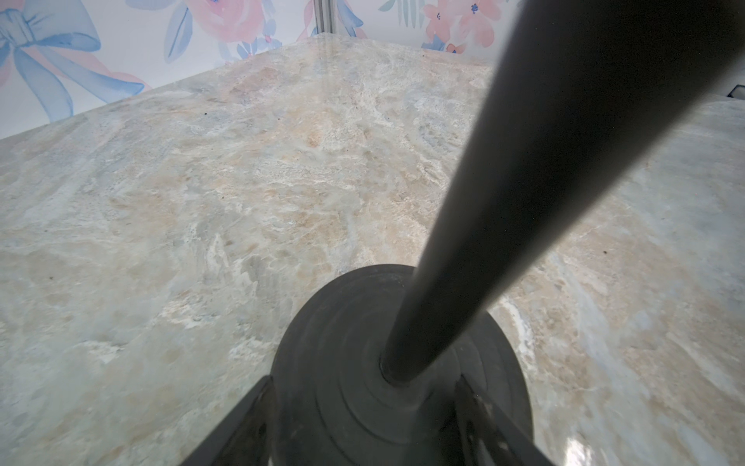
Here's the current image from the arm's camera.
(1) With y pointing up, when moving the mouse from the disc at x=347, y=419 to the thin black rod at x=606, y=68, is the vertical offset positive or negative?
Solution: positive
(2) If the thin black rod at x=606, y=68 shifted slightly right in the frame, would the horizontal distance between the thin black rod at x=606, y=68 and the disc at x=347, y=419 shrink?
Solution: no
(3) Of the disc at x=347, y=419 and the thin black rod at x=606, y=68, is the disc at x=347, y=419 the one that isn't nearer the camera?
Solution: yes
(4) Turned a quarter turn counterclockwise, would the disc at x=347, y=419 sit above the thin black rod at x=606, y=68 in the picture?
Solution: no
